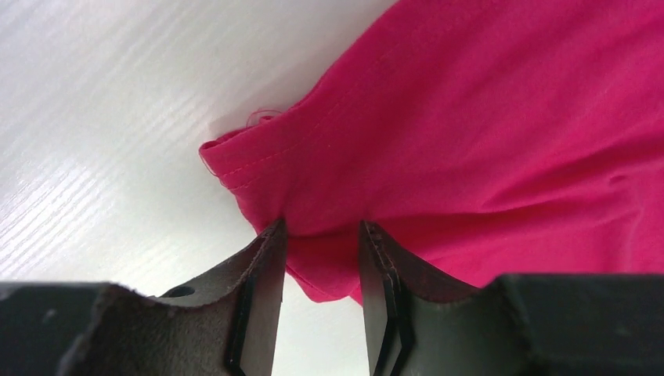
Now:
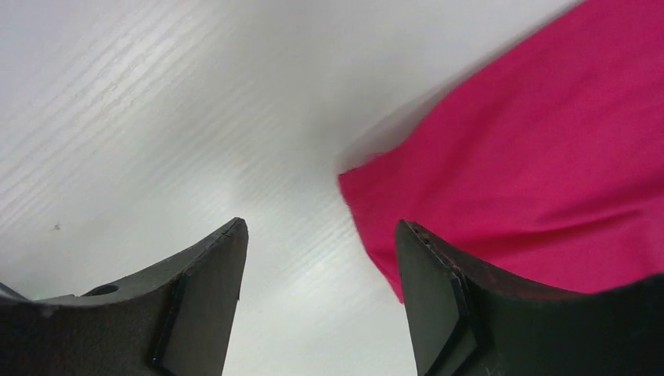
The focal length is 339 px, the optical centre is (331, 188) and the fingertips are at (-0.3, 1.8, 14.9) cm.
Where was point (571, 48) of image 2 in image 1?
out of view
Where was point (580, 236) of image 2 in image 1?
[538, 220]
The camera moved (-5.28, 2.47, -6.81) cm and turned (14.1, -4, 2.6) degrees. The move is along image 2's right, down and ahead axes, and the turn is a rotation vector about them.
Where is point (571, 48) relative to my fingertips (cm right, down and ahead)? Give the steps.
Same point in image 1: out of view, so can't triangulate
Depth ~ 18.3 cm
Right of the camera ~ 13.1 cm
Down from the camera ~ -7.7 cm
Offset = (right, down, depth) - fingertips = (13.1, -7.7, 18.3) - (-0.3, 1.8, 14.9) = (13.4, -9.5, 3.4) cm
Between the fingers? no
